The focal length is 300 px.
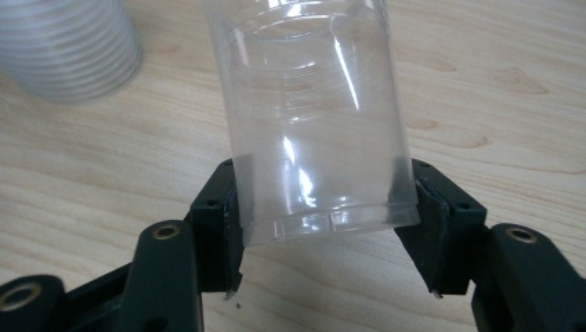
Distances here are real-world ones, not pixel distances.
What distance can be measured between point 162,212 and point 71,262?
42 millimetres

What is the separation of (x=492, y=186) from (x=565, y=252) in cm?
4.6

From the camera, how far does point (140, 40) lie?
20.1 cm

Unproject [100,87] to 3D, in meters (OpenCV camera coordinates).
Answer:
(-0.108, -0.044, 0.168)

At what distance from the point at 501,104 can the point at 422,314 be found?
0.15 metres

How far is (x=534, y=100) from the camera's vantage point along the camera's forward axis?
0.688 feet

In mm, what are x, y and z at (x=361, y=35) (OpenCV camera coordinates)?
(18, -34, 78)

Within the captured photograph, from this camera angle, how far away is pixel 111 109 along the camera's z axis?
0.17 m

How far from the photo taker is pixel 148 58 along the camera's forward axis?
193mm

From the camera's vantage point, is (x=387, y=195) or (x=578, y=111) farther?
(x=578, y=111)

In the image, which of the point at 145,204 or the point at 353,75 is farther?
the point at 145,204

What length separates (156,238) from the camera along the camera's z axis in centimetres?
6.4

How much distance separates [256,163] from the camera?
0.08 metres

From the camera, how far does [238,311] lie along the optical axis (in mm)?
128

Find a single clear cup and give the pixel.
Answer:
[314, 125]

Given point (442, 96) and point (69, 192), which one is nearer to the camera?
point (69, 192)

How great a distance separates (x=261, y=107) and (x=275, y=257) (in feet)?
0.28

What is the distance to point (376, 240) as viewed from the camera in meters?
0.15
